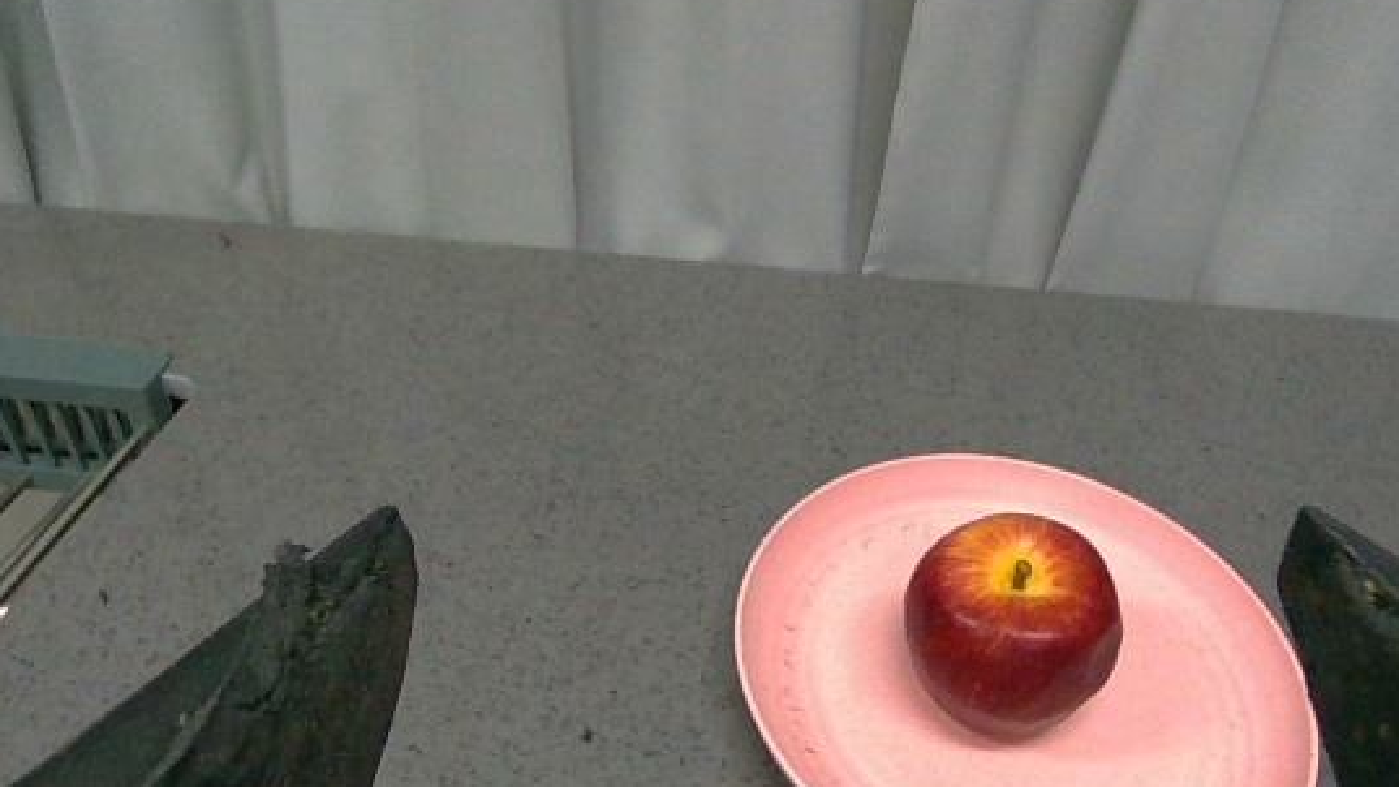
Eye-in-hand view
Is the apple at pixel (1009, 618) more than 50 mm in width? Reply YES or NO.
YES
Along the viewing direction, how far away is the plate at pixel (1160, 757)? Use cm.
40.1 cm
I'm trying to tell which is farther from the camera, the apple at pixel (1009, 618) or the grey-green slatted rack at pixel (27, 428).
the grey-green slatted rack
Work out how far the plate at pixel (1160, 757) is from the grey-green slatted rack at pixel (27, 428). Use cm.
63.2 cm
